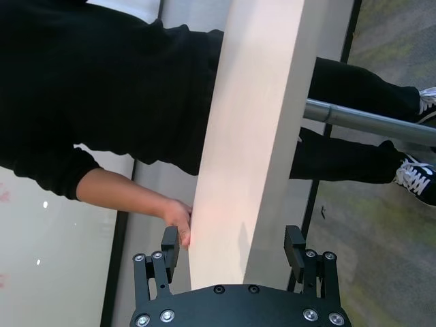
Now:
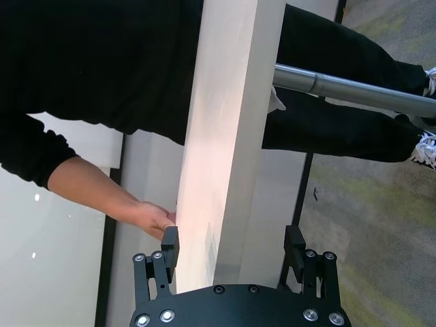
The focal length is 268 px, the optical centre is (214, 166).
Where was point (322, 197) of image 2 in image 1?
[330, 216]
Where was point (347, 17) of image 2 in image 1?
[356, 40]
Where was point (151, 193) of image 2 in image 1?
hidden
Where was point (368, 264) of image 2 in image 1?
[376, 286]
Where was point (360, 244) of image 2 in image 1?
[367, 265]
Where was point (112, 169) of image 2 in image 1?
hidden
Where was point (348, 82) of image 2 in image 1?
[361, 113]
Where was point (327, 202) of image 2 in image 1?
[334, 221]
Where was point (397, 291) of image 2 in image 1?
[406, 315]
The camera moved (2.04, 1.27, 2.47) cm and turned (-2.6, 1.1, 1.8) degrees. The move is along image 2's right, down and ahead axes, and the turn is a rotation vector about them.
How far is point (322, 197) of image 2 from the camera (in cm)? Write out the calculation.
Same point in image 1: (330, 216)
Lens distortion: small
Corrected for the turn = (330, 216) rotated by (2.6, -1.1, -1.8) degrees = (324, 200)
Disparity in y = 200 - 197 = 3 px, too small to triangulate
Depth ≈ 135.0 cm
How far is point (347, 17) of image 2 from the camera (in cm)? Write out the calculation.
Same point in image 1: (356, 40)
Lens distortion: small
Corrected for the turn = (356, 40) rotated by (2.6, -1.1, -1.8) degrees = (348, 22)
Disparity in y = 22 - 17 = 5 px, too small to triangulate
Depth ≈ 133.7 cm
